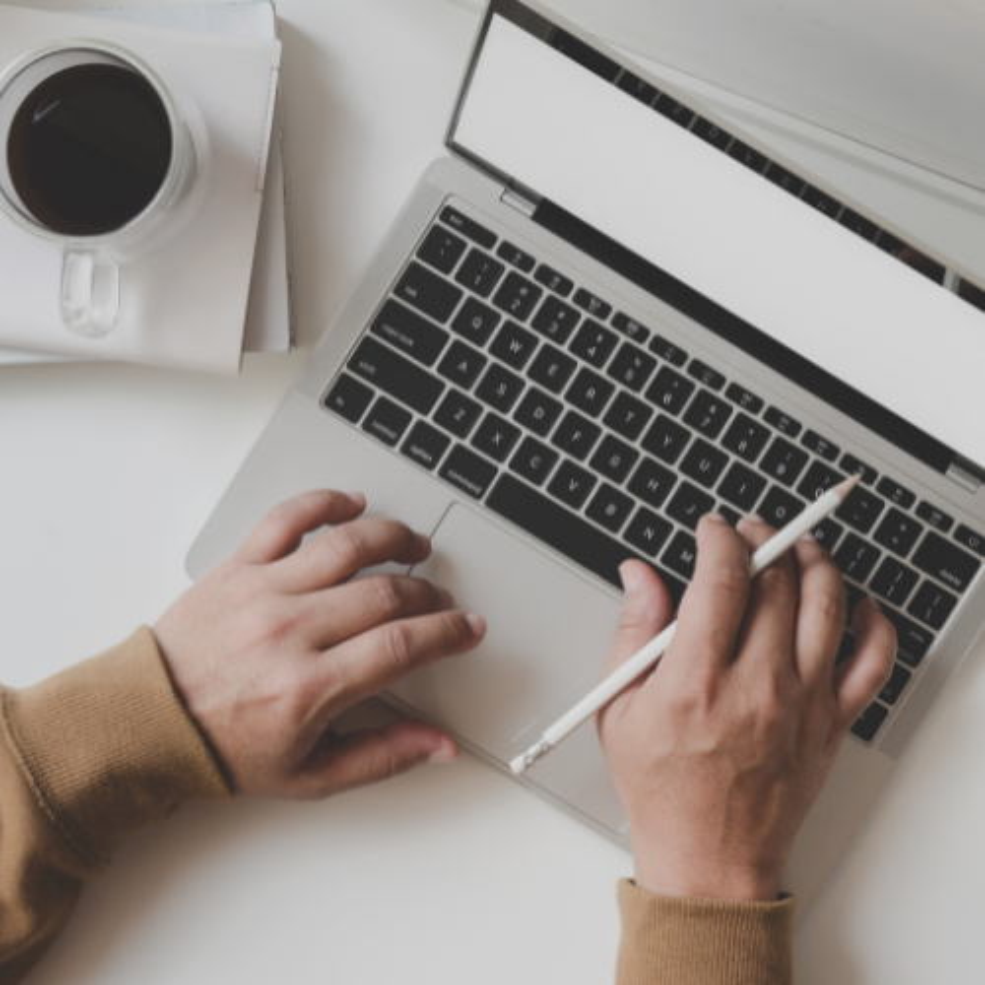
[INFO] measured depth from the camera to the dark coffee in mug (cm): 51.9
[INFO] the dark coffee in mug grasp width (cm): 7.1
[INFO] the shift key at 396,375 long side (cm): 3.9
